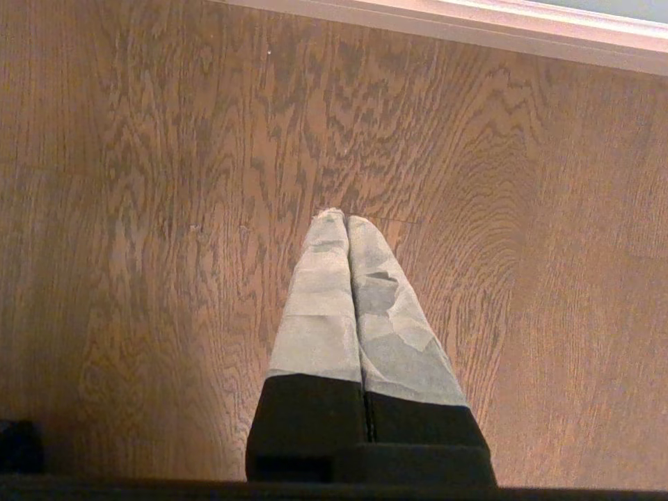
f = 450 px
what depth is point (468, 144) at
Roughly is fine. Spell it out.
Fifty-five centimetres.
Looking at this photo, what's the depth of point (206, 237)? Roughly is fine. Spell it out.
Fifty-three centimetres.
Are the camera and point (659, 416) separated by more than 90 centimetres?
No.
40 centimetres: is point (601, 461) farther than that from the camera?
Yes.
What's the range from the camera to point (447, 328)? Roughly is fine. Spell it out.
Fifty-seven centimetres.
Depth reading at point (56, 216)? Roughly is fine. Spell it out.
Fifty-one centimetres.
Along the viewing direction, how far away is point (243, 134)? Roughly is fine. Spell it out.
Fifty-two centimetres.
